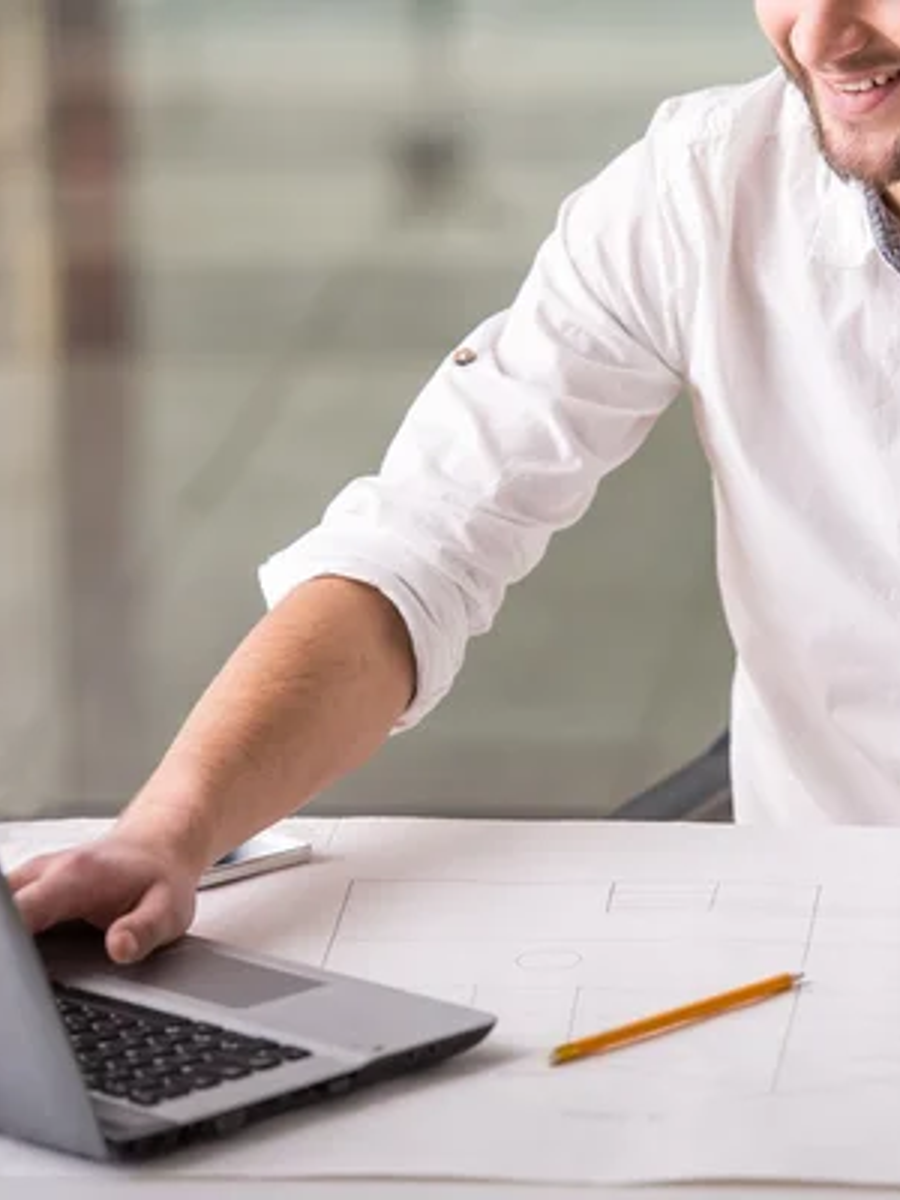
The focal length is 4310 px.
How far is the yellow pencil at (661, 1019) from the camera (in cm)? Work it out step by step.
Edge pixels: (550, 1059), (802, 978)
Real size across the line of sight ≈ 14.0 cm
Size in the image = √((802 - 550)² + (1059 - 978)²) = 265 px
Depth = focal length · real size / size in the image = 4310 · 14.0 / 265 = 227.7 cm
